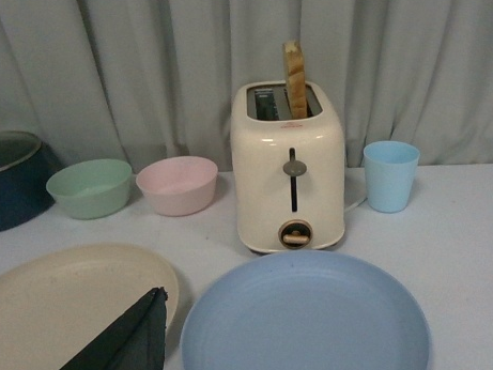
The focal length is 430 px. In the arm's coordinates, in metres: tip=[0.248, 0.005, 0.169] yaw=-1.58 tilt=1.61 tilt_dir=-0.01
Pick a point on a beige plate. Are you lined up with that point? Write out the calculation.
Beige plate: pixel (34, 317)
Going straight down, the gripper lands: below the image
Error right in the image: about -0.281 m
Error up in the image: about 0.251 m
Image right, in the arm's axes = (cos(yaw), sin(yaw)) = (cos(-1.58), sin(-1.58)) = (-0.009, -1.000)
Image up, in the arm's axes = (-sin(yaw), cos(yaw)) = (1.000, -0.009)
Move = error right * image right + error up * image up = -0.281 * (-0.009, -1.000) + 0.251 * (1.000, -0.009) = (0.254, 0.279) m
Target = tip + move = (0.248, 0.005) + (0.254, 0.279) = (0.502, 0.284) m
Length of the move = sqrt(0.254^2 + 0.279^2) = 0.377 m
Lined up (within 0.02 m)? 0.377 >= 0.02, so no
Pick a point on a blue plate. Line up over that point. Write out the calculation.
Blue plate: pixel (305, 344)
Going straight down, the gripper lands: below the image
Error right in the image: about -0.001 m
Error up in the image: about 0.212 m
Image right, in the arm's axes = (cos(yaw), sin(yaw)) = (cos(-1.58), sin(-1.58)) = (-0.009, -1.000)
Image up, in the arm's axes = (-sin(yaw), cos(yaw)) = (1.000, -0.009)
Move = error right * image right + error up * image up = -0.001 * (-0.009, -1.000) + 0.212 * (1.000, -0.009) = (0.212, -0.001) m
Target = tip + move = (0.248, 0.005) + (0.212, -0.001) = (0.460, 0.004) m
Length of the move = sqrt(0.212^2 + (-0.001)^2) = 0.212 m
Lined up already (within 0.02 m)? 0.212 >= 0.02, so no
